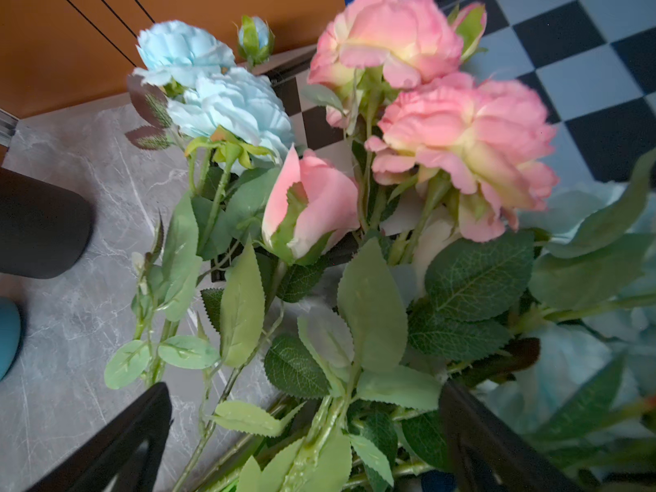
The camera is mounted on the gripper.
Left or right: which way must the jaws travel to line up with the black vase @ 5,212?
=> left
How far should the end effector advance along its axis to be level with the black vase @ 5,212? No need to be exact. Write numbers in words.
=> sixteen centimetres
